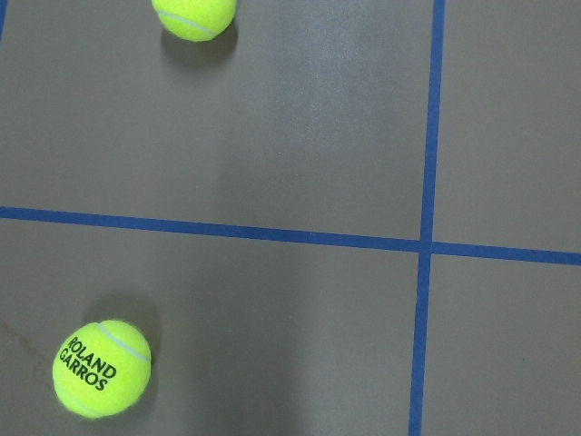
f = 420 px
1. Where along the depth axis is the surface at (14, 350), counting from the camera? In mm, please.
That's 358 millimeters.
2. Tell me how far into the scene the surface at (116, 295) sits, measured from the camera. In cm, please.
35.8 centimeters or so.
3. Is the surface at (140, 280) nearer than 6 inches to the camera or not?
no
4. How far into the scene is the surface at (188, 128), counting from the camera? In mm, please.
The camera is 369 millimeters from the surface at (188, 128).
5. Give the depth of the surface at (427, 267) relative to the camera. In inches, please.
13.7 inches, roughly.
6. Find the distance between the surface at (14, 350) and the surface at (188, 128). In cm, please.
Straight line: 24.3 centimeters.
